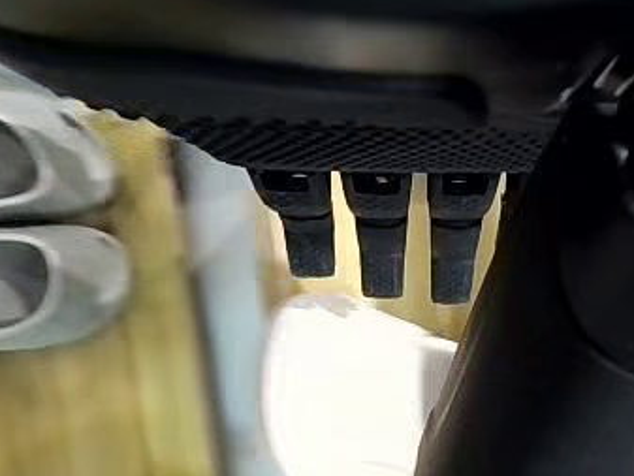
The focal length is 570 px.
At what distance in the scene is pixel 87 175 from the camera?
530 mm

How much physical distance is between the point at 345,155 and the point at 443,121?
0.096ft

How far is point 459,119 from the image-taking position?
0.201 ft

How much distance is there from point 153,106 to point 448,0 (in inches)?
1.43

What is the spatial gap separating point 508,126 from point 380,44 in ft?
0.064

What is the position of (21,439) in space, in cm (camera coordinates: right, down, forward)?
(-23.9, 16.9, 52.5)

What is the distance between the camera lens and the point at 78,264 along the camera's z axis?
20.79 inches

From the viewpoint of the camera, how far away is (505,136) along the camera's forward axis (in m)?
0.076

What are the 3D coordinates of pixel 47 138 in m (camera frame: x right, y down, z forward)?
(-0.200, -0.075, 0.496)

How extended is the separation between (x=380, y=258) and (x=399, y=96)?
0.120 meters

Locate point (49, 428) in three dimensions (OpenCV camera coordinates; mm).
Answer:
(-227, 167, 546)

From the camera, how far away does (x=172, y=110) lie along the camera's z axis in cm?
6.9

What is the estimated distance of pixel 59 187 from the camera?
0.510 meters

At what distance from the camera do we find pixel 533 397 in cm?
5.1

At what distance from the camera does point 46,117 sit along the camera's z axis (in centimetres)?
49.7

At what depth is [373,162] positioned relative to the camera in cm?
9.3

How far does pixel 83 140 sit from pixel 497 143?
0.496 metres
